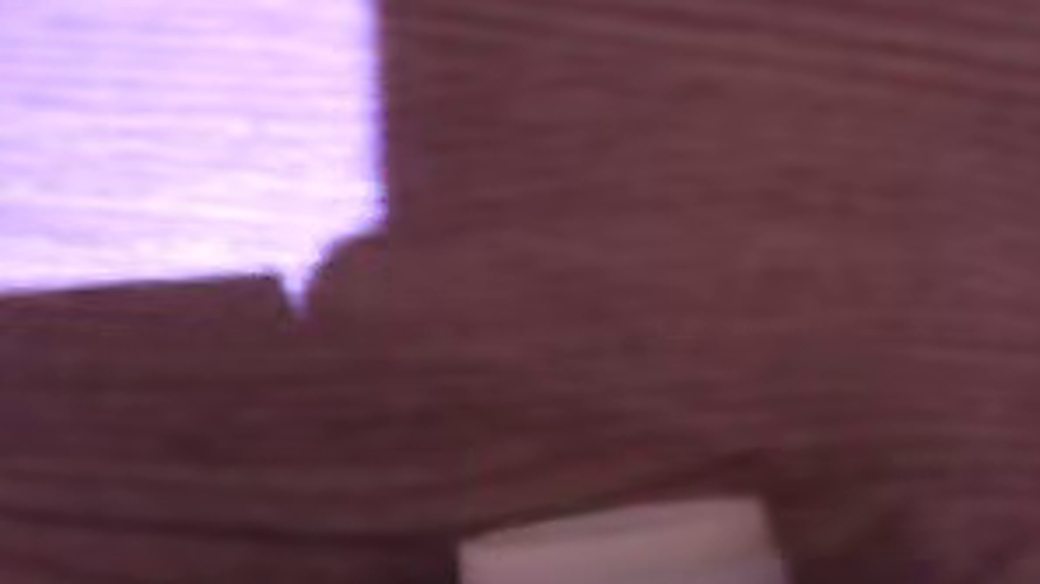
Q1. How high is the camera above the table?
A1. It's 13.0 cm up.

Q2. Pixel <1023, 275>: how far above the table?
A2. It's 0.0 cm up.

